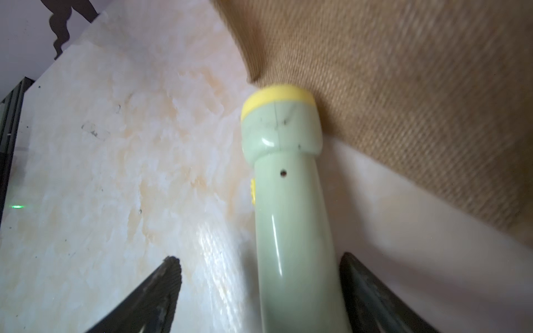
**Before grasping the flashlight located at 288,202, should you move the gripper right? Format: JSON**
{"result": true}

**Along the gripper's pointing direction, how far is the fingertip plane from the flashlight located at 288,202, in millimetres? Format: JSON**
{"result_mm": 6}

